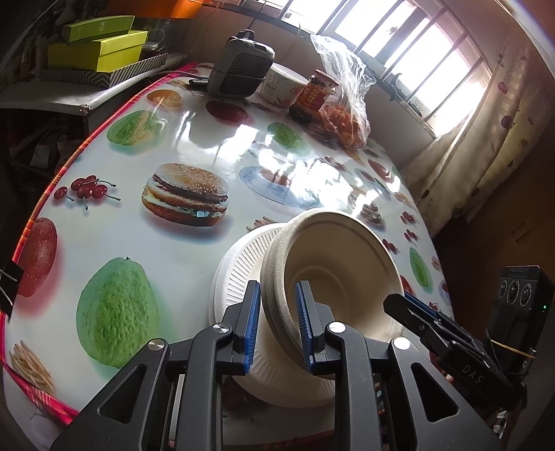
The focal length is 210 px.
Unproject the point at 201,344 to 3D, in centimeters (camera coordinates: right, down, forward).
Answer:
(-2.8, 4.2, 6.9)

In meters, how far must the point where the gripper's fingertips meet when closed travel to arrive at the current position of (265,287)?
0.012

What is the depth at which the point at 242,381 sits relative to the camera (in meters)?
0.125

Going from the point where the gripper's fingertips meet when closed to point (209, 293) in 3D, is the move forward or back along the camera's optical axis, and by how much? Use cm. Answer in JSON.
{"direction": "forward", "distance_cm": 3.9}

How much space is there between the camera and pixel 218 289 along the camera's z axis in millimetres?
153

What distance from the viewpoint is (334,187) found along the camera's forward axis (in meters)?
0.355

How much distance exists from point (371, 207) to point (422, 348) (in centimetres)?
28.1

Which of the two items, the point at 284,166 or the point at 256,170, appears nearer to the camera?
the point at 256,170

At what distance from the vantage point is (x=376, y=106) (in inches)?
24.81

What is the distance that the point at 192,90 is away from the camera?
0.333 meters

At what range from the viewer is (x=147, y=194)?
0.615 ft

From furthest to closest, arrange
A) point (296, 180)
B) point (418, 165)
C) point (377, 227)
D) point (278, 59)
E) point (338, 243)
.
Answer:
point (418, 165), point (278, 59), point (377, 227), point (296, 180), point (338, 243)

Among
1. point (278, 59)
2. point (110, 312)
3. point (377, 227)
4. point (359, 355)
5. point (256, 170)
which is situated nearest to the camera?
point (359, 355)

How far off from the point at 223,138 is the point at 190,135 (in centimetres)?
5.0

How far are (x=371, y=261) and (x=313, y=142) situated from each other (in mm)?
326

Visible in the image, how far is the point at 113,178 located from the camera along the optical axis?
174mm

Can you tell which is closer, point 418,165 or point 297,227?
point 297,227

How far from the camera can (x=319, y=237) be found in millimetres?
176

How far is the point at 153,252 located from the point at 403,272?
0.380 meters

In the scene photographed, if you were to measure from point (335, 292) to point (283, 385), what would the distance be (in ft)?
0.318

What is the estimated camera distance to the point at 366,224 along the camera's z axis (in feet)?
1.132

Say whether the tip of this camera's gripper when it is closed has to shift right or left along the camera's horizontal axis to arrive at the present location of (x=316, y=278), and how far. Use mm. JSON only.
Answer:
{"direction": "right", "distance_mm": 37}

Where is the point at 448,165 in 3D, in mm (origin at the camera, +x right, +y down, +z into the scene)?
(606, -237, 538)

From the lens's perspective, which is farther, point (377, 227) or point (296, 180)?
point (377, 227)

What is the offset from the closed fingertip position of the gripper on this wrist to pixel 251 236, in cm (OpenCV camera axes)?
(-2.2, -3.2, 6.1)

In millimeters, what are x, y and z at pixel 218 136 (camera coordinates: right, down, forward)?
(-86, -143, 286)

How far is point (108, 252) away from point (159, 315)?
2.81 inches
